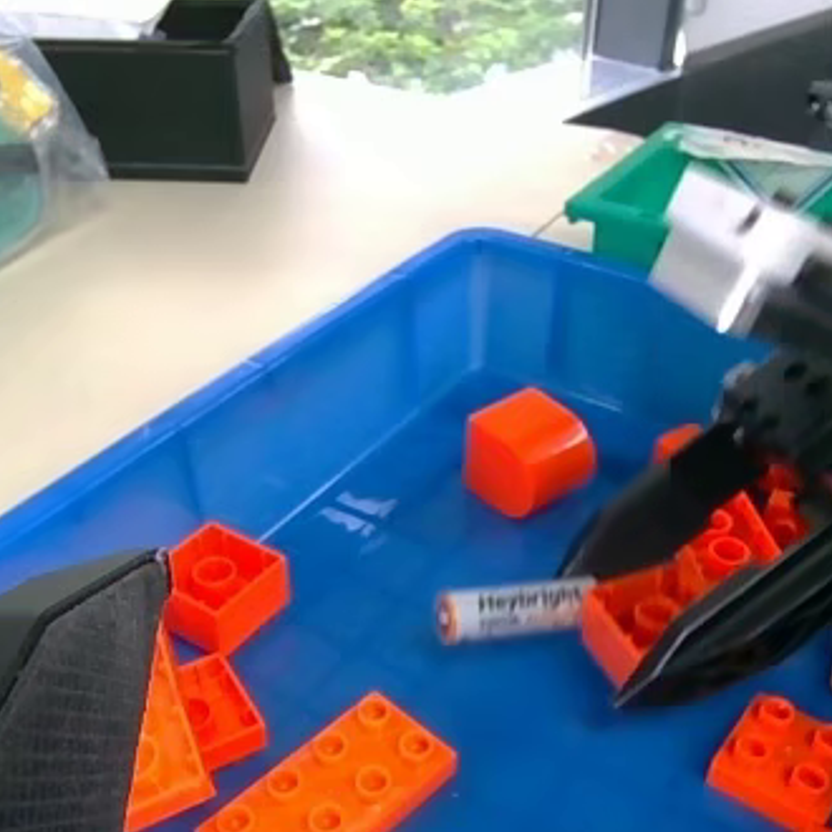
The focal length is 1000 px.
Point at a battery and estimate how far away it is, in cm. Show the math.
Position in the image: (508, 611)
Endpoints: (436, 618), (582, 603)
Apparent size = sqrt((582 - 436)^2 + (618 - 603)^2) = 147 px
Real size: about 4.1 cm
Depth = focal length * real size / apparent size = 1000 * 4.1 / 147 = 27.9 cm
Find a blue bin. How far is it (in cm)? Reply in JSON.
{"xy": [576, 830], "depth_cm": 23.6}
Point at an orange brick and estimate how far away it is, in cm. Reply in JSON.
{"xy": [311, 818], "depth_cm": 22.5}
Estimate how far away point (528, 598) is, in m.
0.278
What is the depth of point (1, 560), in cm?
23.1
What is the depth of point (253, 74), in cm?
58.4
